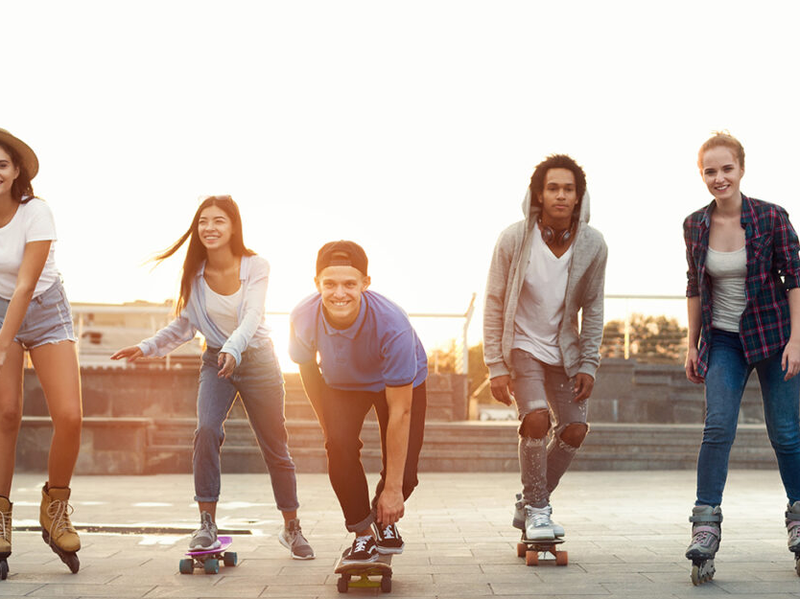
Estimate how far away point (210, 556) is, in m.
4.254
